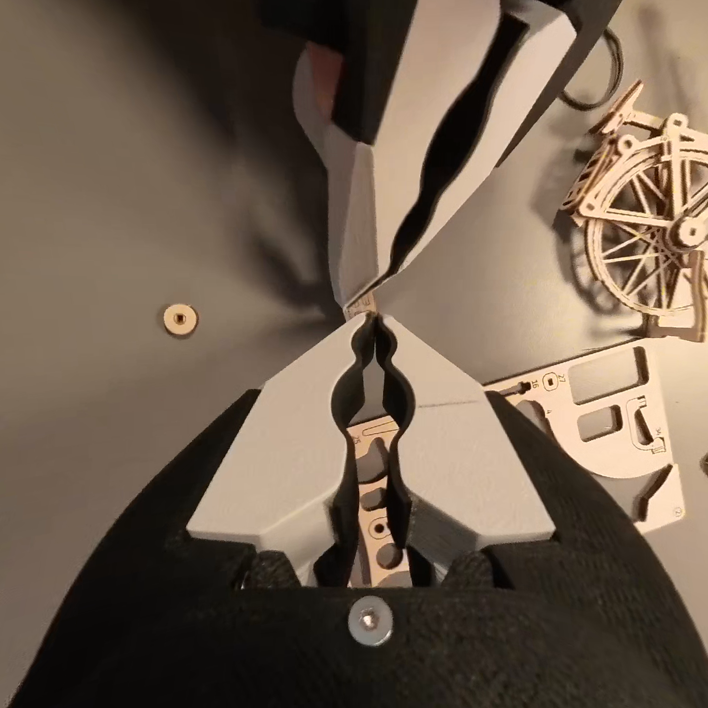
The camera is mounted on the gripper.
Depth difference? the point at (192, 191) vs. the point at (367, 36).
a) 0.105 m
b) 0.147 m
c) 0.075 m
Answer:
c
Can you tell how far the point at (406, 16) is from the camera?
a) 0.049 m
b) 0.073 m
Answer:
b
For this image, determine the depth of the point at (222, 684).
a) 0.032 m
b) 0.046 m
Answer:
b
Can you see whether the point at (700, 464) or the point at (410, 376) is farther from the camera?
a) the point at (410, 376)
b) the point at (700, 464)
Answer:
b
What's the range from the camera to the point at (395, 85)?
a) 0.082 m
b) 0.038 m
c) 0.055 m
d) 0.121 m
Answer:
a
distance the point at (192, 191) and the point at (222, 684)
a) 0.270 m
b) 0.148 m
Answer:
b
